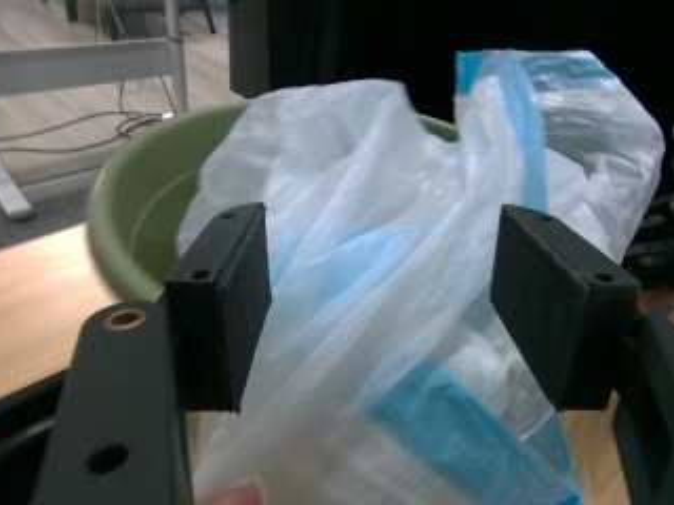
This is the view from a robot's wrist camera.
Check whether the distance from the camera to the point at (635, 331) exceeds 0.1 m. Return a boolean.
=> False
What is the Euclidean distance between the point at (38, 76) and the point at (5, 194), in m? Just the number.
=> 0.44
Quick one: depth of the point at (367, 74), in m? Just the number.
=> 1.61
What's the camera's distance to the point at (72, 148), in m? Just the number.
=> 1.85
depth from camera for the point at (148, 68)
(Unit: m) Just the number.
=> 1.85
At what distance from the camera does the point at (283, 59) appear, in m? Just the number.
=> 1.78
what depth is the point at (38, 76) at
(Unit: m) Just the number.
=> 1.62
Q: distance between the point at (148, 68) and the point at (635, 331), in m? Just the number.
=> 2.09
